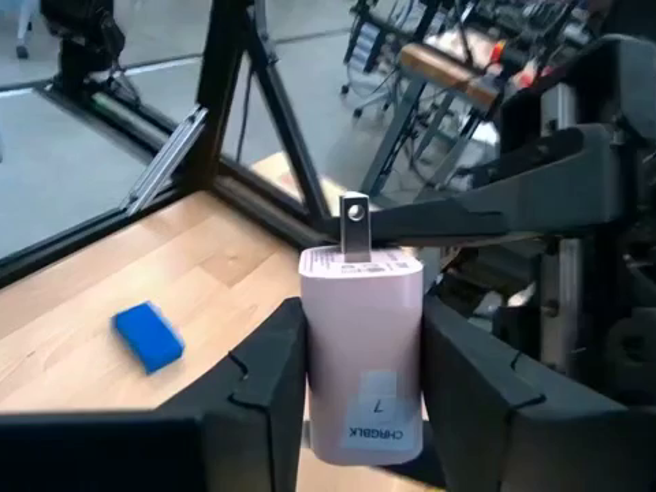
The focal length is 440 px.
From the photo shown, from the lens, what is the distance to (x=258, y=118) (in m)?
0.56

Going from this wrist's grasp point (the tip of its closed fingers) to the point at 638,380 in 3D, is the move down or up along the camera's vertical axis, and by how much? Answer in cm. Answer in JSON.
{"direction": "down", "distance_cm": 1.9}

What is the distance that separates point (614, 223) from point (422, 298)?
6.0cm

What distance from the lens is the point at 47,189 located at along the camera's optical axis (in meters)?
1.63

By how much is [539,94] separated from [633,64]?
33 mm

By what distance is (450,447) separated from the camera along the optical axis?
0.269ft

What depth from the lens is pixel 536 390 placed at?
63 millimetres

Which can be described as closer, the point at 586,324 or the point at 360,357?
the point at 360,357

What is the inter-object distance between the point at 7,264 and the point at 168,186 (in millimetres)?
205

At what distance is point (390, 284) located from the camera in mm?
93

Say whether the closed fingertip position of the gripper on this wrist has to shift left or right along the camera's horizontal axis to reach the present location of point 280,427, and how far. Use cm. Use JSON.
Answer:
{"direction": "left", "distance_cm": 1.7}

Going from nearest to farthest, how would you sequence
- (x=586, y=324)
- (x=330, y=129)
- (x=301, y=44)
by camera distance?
(x=586, y=324) < (x=330, y=129) < (x=301, y=44)

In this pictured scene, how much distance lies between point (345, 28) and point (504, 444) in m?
4.89

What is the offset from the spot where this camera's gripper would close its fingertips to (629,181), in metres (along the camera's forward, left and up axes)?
(0.010, -0.072, 0.035)

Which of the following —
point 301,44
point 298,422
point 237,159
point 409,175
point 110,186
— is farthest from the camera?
point 301,44

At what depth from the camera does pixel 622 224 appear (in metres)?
0.12

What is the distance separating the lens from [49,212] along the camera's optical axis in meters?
1.55

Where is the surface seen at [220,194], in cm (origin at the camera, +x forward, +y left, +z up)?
(58.0, 14.1, 6.8)

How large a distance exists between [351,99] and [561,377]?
134.44 inches

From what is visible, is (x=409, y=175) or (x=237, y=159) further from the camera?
(x=409, y=175)

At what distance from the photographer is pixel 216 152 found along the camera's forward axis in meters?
0.56

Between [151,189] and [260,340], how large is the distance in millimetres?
489

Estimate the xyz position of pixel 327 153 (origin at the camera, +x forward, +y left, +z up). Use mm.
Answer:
(2534, 6, 529)

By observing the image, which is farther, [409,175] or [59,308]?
[409,175]

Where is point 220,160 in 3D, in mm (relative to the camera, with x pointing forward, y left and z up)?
(586, 143, 114)

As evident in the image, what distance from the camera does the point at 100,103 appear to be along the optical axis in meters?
0.64

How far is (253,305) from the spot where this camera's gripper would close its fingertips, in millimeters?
373
